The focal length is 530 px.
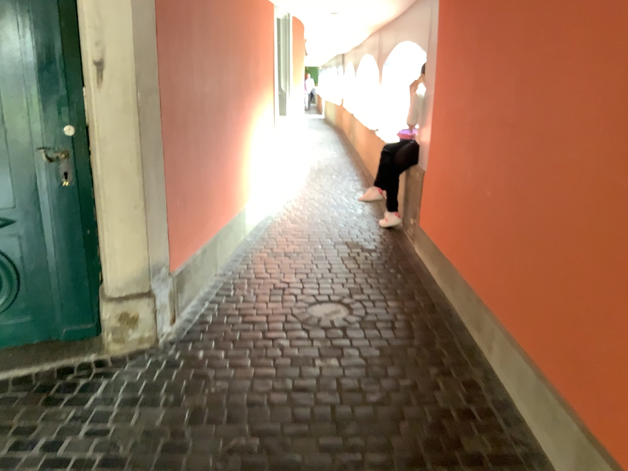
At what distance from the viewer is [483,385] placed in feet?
7.87

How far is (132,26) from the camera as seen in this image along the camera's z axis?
2.25 metres

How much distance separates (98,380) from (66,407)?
209 millimetres

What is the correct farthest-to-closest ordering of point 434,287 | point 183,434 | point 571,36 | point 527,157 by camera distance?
point 434,287
point 527,157
point 183,434
point 571,36

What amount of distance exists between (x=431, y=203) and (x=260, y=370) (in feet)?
6.35

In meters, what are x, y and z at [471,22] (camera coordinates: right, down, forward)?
(0.91, -1.19, 2.94)

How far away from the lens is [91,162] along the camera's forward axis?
2.45 m

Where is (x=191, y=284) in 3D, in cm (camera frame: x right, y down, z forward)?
(-70, 29, 314)

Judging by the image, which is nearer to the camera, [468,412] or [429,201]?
[468,412]

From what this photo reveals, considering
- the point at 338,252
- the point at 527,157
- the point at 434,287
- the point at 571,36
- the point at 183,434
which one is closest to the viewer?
the point at 571,36

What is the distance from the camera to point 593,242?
66.7 inches

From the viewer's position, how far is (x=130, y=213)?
96.6 inches

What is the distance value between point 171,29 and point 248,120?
1770mm

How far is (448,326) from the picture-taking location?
295 centimetres

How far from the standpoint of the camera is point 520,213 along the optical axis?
227 cm

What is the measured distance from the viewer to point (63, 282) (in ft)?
8.46

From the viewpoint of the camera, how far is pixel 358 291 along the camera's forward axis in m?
3.44

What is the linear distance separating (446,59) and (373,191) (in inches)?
59.6

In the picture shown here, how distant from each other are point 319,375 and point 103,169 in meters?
1.38

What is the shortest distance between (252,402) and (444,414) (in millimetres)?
811

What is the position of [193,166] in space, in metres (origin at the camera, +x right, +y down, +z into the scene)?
(-0.68, -0.41, 3.11)

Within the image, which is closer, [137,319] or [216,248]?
[137,319]

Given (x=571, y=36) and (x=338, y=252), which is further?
(x=338, y=252)
